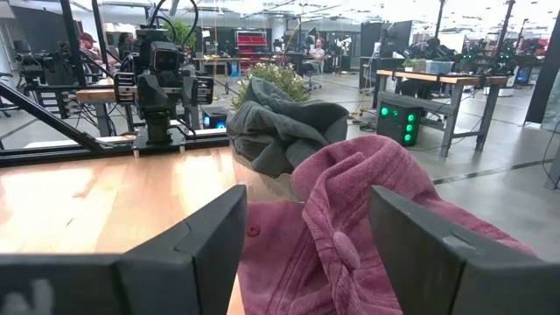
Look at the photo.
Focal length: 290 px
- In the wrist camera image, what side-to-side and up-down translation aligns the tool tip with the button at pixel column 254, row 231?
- 26 mm to the left, 50 mm down
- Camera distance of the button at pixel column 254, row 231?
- about 176 mm
